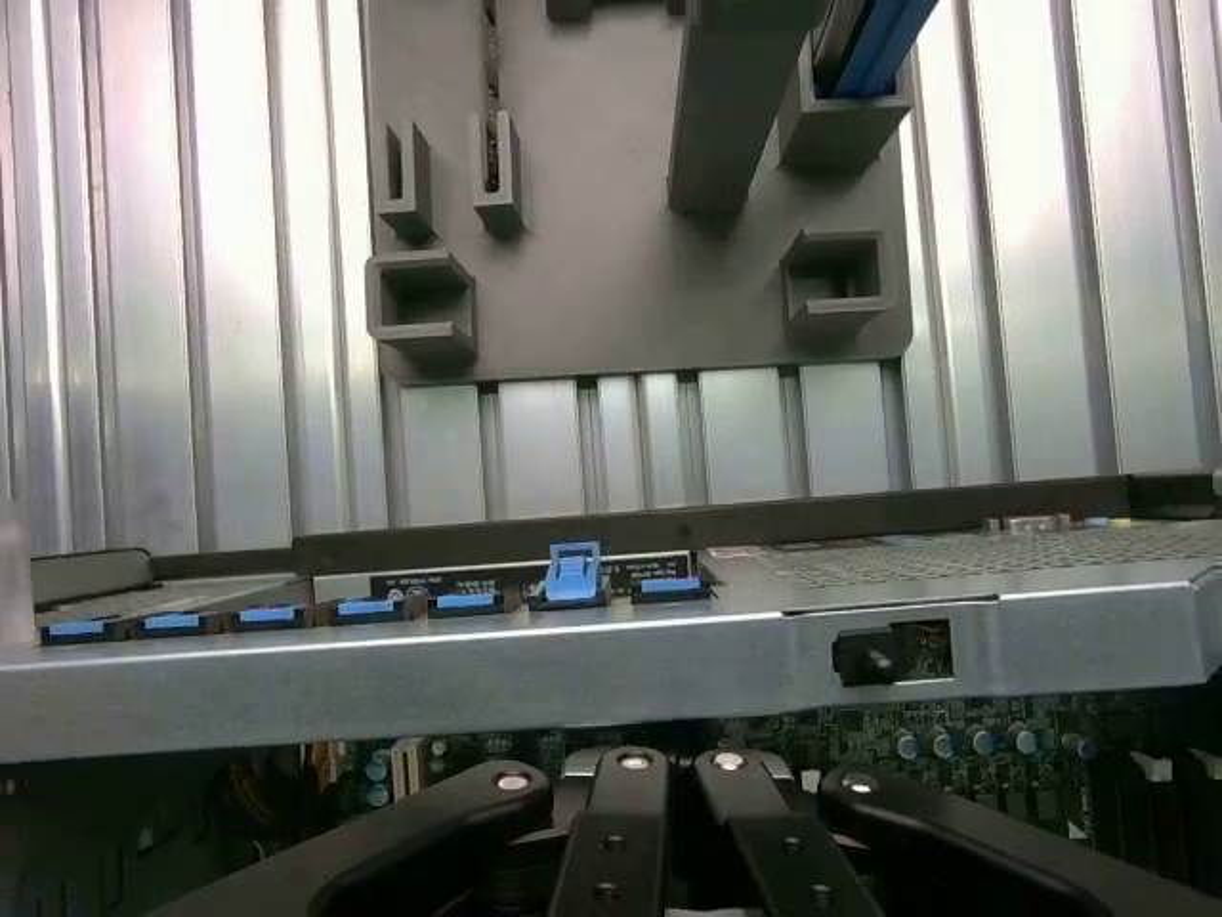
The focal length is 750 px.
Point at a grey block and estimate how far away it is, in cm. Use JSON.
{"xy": [405, 157], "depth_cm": 28.2}
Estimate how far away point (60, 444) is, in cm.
31.1
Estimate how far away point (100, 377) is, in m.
0.31
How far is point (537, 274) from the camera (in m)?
0.30
